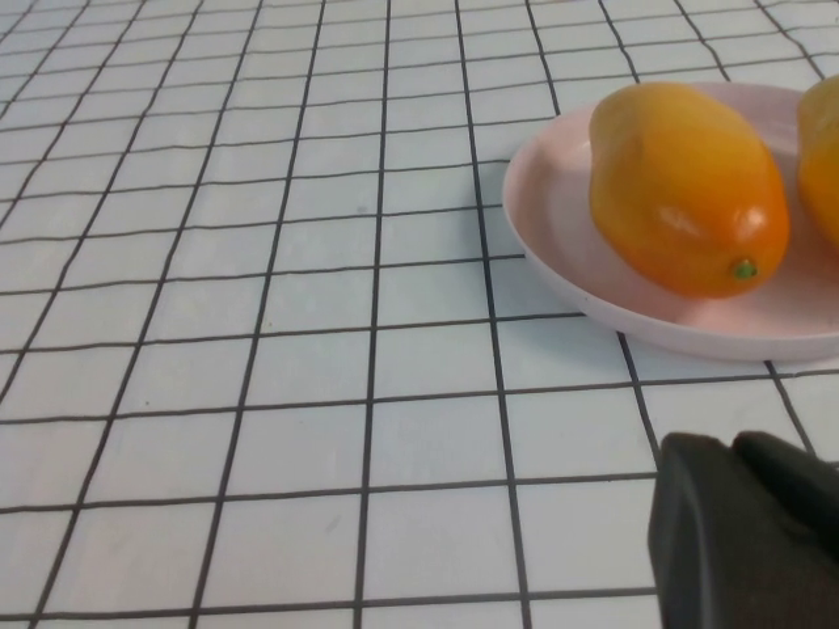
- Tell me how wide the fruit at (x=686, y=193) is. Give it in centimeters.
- 7.1cm
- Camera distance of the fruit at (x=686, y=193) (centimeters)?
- 28.1cm
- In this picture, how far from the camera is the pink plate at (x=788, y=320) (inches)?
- 12.0in
